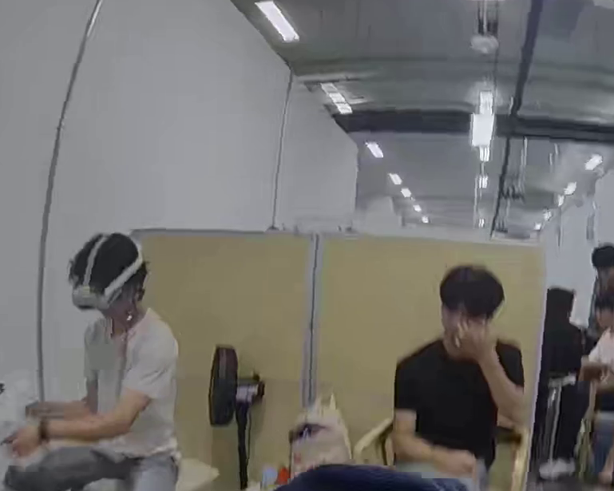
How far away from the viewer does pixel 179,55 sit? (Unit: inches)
104.2in
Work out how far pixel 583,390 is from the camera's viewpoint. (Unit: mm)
2530mm
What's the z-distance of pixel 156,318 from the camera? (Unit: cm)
153.9cm
